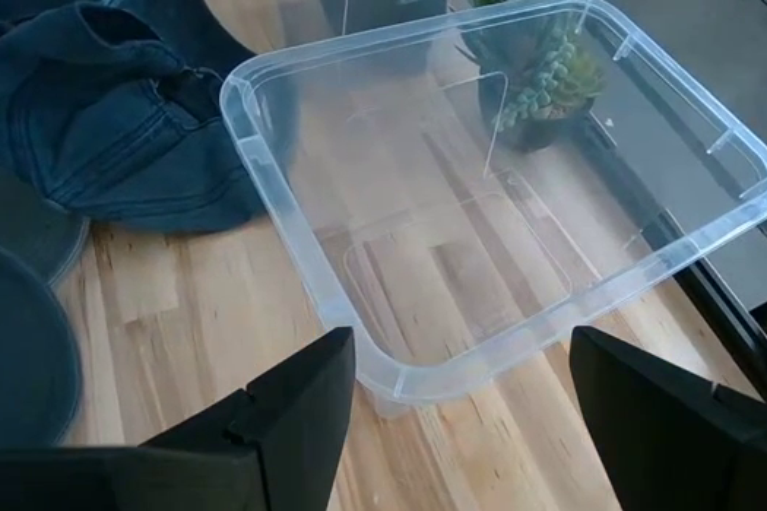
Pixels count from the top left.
For alignment with the fabric at x=104, y=129, what lateral step should the arm take?
Answer:
left 0.218 m
Forward distance along the gripper's pointing direction, fingertips to the fabric at x=104, y=129?
Answer:
0.215 m
Report the fabric at x=104, y=129's offset above or below the gripper's aim line in the gripper's own frame.
Answer:
up 0.031 m
